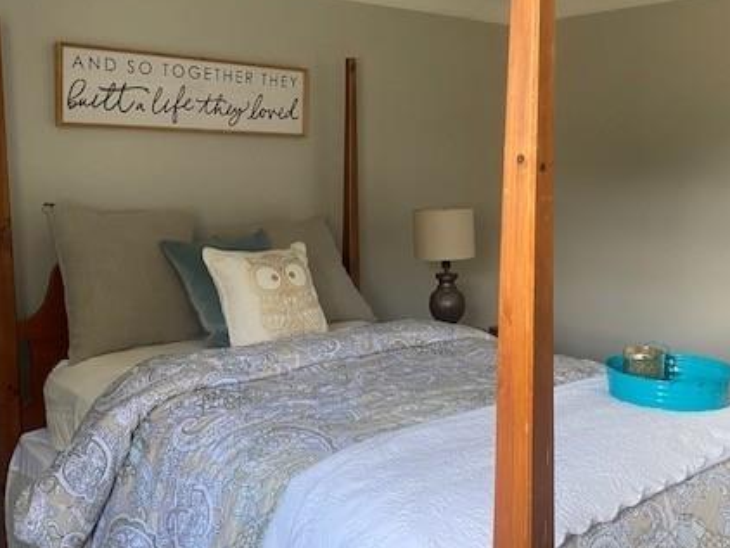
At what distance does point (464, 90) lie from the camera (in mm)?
4172

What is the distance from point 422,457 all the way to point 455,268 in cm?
257

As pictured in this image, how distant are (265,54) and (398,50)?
0.77 metres

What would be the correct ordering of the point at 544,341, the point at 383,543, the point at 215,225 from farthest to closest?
the point at 215,225 → the point at 383,543 → the point at 544,341

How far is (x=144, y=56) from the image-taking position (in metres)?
2.97

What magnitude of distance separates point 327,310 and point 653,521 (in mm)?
1631

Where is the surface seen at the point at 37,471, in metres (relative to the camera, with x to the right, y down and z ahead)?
(-1.01, 0.61, 2.56)

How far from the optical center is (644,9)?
382 cm

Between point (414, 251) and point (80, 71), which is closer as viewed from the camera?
point (80, 71)

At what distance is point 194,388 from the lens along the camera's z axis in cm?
219

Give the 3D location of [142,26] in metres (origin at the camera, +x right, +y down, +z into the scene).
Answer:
(-0.82, -0.91, 2.99)

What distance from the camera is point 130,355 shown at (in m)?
2.62

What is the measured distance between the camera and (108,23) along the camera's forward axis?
2.90m

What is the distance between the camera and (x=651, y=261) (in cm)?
393

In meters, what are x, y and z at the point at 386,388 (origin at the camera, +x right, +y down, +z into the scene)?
(0.06, 0.30, 2.23)

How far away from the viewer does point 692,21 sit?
365 centimetres

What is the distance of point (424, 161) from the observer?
4050mm

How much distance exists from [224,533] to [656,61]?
3.02m

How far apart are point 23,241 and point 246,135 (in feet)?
3.19

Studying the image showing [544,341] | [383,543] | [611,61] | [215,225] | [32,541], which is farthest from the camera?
[611,61]

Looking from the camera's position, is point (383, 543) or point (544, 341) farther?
point (383, 543)

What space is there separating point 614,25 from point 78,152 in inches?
101

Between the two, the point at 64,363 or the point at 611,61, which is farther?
the point at 611,61
